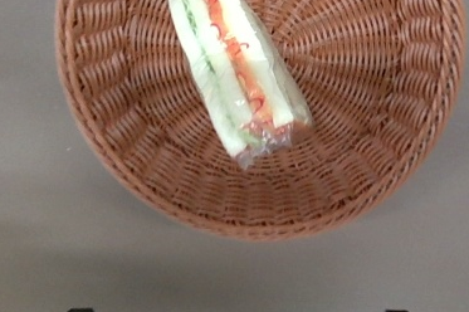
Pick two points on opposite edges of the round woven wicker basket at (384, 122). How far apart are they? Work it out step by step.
Physical size ≈ 28.8 cm
Edges: (57, 45), (463, 45)
Size in the image = 463 − 57 = 406 px
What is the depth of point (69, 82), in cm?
35.8
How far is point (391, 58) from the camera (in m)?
0.39
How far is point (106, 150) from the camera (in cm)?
37.6
